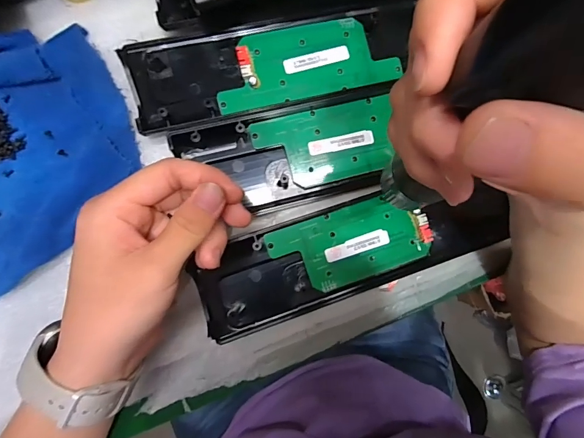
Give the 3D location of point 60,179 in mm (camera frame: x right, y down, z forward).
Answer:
(-153, -26, 271)

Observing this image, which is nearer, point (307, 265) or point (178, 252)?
point (178, 252)

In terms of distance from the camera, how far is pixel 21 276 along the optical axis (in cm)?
26.6

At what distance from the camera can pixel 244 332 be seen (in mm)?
269

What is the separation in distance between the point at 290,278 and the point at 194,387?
4.14 inches

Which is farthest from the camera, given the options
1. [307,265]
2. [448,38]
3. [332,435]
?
[332,435]

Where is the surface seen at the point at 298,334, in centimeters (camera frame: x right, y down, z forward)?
(0.6, 8.9, 28.2)

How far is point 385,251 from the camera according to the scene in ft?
0.885

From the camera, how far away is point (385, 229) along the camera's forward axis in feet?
0.887

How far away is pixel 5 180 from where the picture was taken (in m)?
0.276

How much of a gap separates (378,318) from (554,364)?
13.3 cm

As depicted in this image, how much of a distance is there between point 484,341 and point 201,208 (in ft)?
1.695

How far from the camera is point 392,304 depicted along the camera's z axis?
28.3 cm

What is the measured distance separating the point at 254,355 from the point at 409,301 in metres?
0.127

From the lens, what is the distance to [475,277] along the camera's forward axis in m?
0.285

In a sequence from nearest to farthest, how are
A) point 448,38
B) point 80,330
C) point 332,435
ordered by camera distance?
point 448,38 < point 80,330 < point 332,435

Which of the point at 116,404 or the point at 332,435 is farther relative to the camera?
the point at 332,435

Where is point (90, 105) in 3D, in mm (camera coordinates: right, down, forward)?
(-136, -78, 276)

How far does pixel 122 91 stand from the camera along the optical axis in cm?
28.0

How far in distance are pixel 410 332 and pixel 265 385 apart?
0.646 feet

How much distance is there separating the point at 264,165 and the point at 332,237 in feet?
0.241

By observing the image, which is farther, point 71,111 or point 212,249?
point 71,111

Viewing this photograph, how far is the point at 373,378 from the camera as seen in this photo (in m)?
0.398
